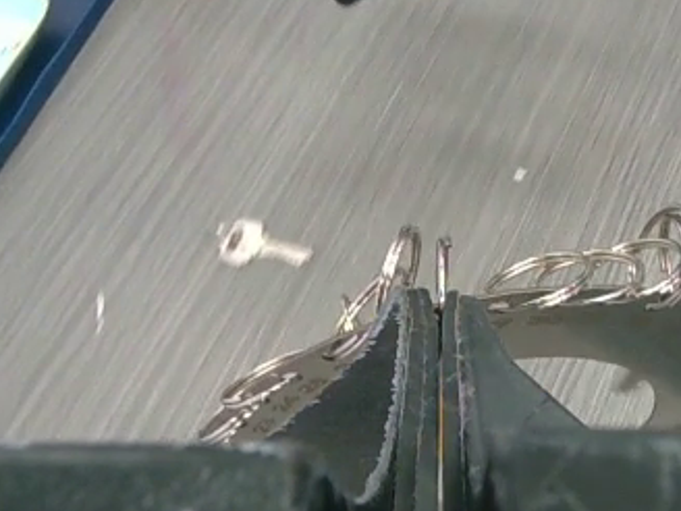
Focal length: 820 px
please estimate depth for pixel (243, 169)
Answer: 47.7 centimetres
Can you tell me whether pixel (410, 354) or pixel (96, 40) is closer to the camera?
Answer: pixel (410, 354)
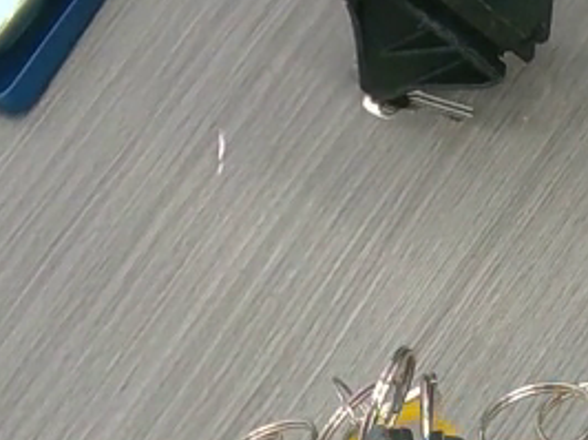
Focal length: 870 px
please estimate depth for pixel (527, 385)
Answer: 30.7 centimetres
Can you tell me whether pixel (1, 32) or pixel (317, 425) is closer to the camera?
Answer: pixel (317, 425)
